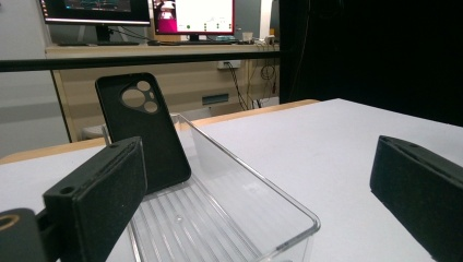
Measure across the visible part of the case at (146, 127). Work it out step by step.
True span ≈ 7.7 cm
Endpoints: (112, 140), (171, 118)
Span in the image = √((171 - 112)² + (140 - 118)²) = 63 px
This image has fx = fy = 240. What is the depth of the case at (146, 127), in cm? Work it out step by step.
Distance = focal length · true span / span in the image = 240 · 7.7 / 63 = 29.3 cm
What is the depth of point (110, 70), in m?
1.279
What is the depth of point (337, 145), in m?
0.413
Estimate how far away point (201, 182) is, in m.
0.302
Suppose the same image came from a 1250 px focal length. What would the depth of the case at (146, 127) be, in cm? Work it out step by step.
Distance = focal length · true span / span in the image = 1250 · 7.7 / 63 = 152.8 cm
